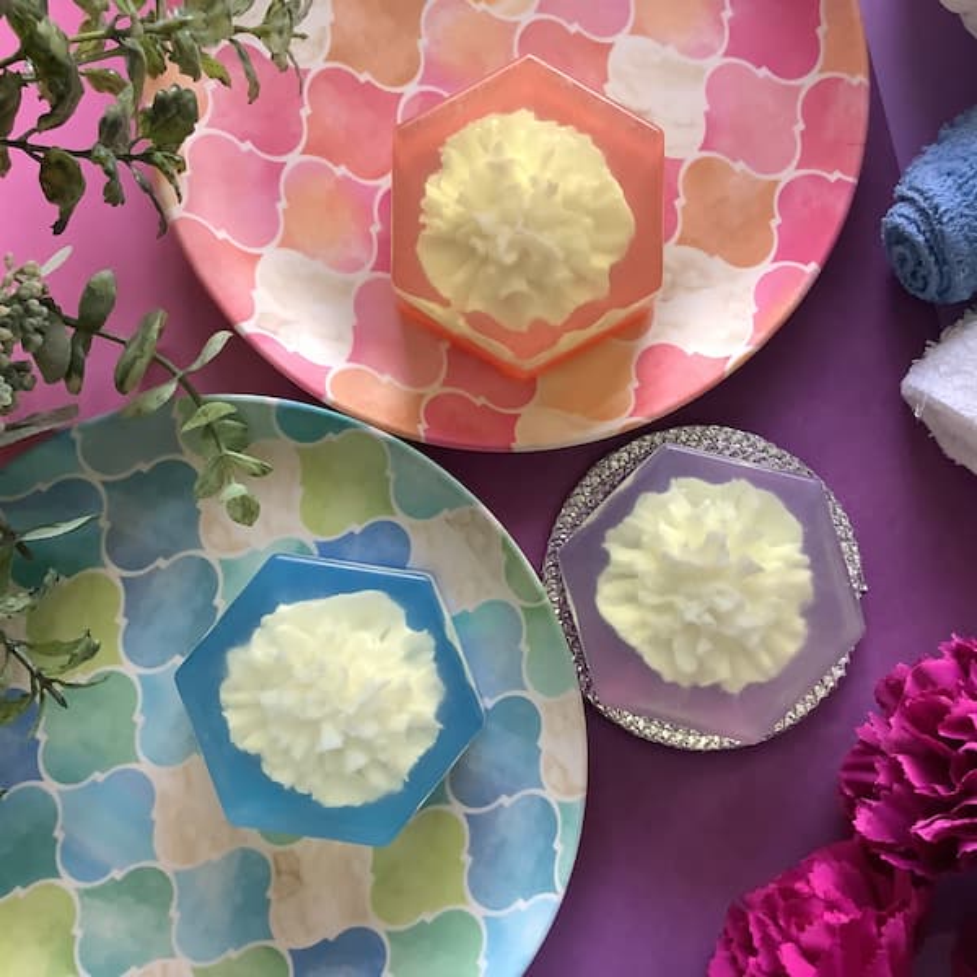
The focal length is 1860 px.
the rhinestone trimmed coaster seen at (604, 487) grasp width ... 95 millimeters
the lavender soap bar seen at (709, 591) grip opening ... 76 millimeters
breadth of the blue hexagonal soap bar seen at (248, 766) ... 76 millimeters
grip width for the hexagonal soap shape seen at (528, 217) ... 75 millimeters
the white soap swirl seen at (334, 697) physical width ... 60 millimeters
